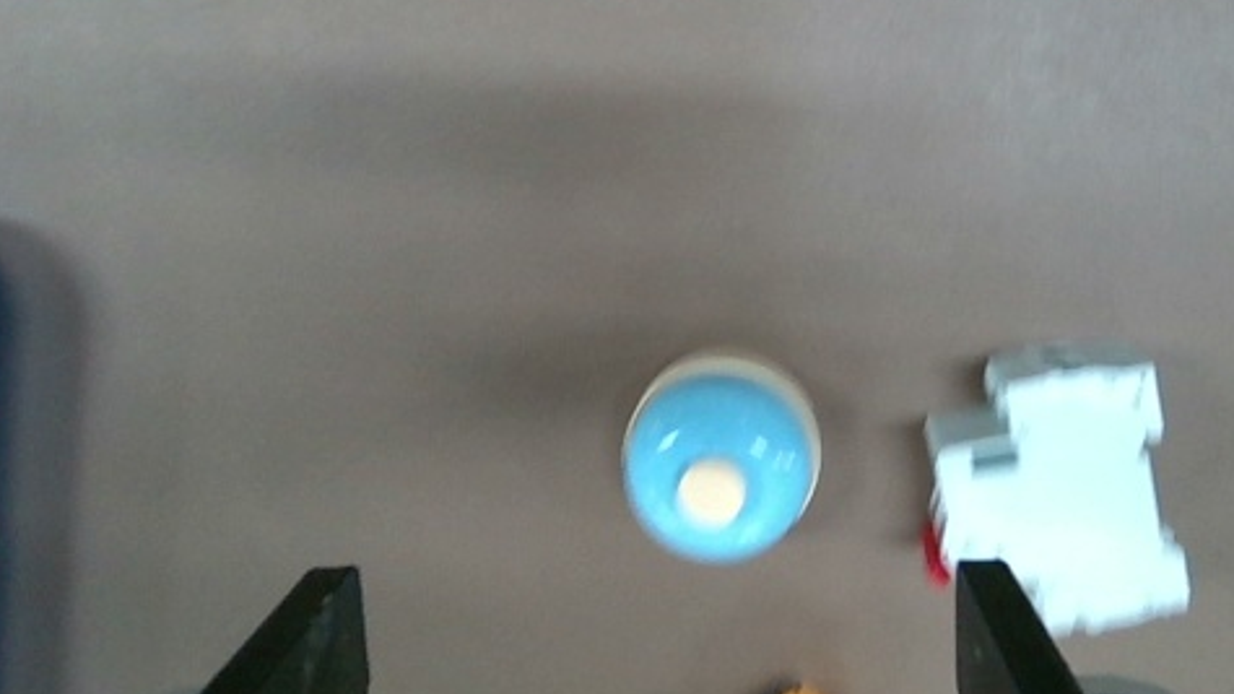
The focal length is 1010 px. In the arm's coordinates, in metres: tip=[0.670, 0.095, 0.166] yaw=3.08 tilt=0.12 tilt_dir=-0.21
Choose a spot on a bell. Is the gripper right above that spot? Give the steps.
Bell: pixel (720, 458)
Going straight down, the gripper lands at: (747, 343)
Offset right in the picture: about -0.005 m
Offset up in the picture: about -0.025 m
Picture right, in the arm's axes = (cos(yaw), sin(yaw)) = (cos(3.08), sin(3.08)) = (-0.998, 0.062)
Picture up, in the arm's axes = (-sin(yaw), cos(yaw)) = (-0.062, -0.998)
Move = offset right * picture right + offset up * picture up = -0.005 * (-0.998, 0.062) + (-0.025) * (-0.062, -0.998) = (0.007, 0.025) m
Goal = tip + move = (0.670, 0.095) + (0.007, 0.025) = (0.677, 0.120) m
Length of the move = sqrt(0.007^2 + 0.025^2) = 0.026 m
Lined up (within 0.02 m)? 0.026 >= 0.02, so no
